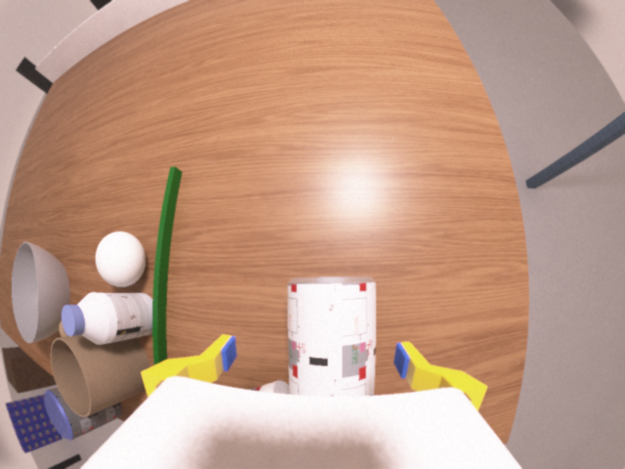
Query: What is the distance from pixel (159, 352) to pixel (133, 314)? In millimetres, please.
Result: 57
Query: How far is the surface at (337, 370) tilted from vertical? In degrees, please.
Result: 82
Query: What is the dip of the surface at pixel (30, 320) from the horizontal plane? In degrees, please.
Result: 75
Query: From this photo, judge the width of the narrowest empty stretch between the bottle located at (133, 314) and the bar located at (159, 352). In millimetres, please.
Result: 6
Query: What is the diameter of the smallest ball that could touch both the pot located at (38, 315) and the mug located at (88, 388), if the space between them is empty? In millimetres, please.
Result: 95
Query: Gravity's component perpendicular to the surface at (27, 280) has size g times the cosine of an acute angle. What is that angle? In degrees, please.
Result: 74
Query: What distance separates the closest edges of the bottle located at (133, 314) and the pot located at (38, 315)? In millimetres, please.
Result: 151
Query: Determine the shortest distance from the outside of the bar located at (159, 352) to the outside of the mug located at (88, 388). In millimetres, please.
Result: 22
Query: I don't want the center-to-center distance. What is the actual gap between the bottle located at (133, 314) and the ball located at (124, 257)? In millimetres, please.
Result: 8
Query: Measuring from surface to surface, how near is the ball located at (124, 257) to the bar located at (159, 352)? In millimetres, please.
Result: 16
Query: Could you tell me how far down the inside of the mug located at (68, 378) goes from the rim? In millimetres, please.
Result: 101
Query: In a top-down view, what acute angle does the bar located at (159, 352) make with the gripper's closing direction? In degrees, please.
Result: 90
